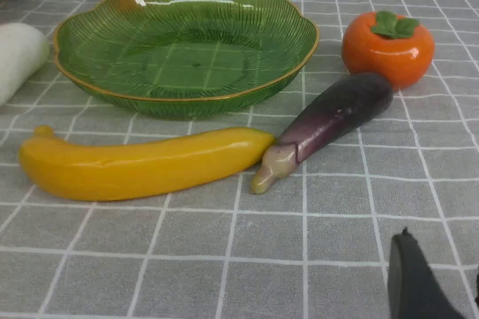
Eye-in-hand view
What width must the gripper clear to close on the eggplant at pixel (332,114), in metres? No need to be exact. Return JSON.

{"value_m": 0.03}

